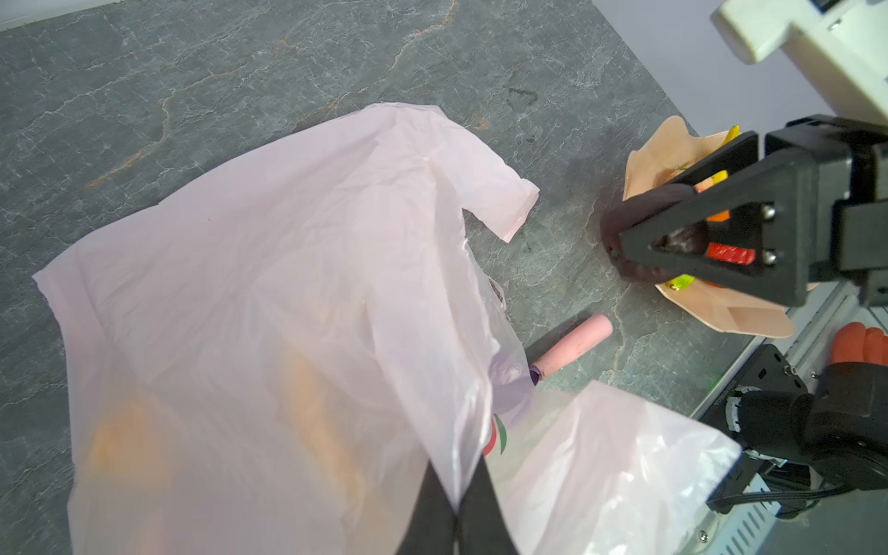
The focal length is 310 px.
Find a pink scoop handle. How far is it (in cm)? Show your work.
Position in the image: (596, 328)
Edge pixels: (539, 370), (608, 320)
Size in the image = sqrt((608 - 539)^2 + (370 - 320)^2) = 85 px
Real size ≈ 9.1 cm
Depth = focal length * real size / size in the image = 310 * 9.1 / 85 = 33.2 cm
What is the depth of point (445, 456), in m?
0.081
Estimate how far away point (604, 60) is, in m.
0.476
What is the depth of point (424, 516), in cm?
6.6
